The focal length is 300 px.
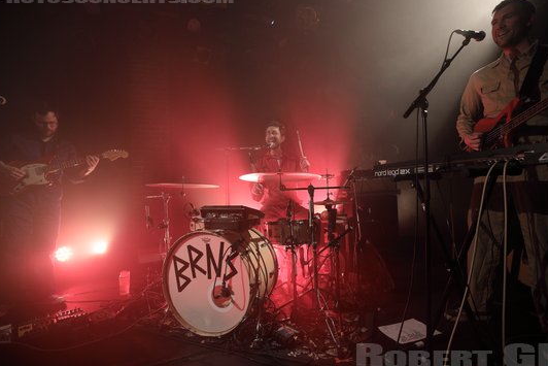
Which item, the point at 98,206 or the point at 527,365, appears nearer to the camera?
the point at 527,365

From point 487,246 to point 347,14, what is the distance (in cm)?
580

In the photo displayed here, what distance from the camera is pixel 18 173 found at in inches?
183

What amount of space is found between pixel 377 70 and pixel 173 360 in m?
7.13

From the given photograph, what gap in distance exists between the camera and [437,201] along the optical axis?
5521mm

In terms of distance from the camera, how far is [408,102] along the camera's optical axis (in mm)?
7012

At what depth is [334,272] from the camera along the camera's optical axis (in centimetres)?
438

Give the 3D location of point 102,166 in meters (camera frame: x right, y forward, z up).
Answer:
(-3.29, 5.86, 0.32)

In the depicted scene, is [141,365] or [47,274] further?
[47,274]

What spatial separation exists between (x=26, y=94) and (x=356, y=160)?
272 inches

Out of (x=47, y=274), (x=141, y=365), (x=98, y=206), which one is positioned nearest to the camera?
(x=141, y=365)

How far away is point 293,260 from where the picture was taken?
3.64 meters

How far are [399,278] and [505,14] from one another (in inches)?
144

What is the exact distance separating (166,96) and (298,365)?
18.3ft

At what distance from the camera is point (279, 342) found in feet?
9.76

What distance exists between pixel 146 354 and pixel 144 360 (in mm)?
128

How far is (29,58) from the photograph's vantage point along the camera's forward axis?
18.0 ft

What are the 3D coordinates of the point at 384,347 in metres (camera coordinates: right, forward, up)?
(1.06, 2.87, -1.57)

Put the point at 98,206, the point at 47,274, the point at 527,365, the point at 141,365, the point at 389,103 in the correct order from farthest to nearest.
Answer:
the point at 389,103 → the point at 98,206 → the point at 47,274 → the point at 141,365 → the point at 527,365

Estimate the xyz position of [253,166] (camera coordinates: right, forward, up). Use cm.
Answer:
(-36, 550, 30)

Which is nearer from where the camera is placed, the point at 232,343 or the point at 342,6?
the point at 232,343

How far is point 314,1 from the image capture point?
250 inches

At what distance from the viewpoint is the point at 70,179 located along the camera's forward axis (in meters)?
5.21
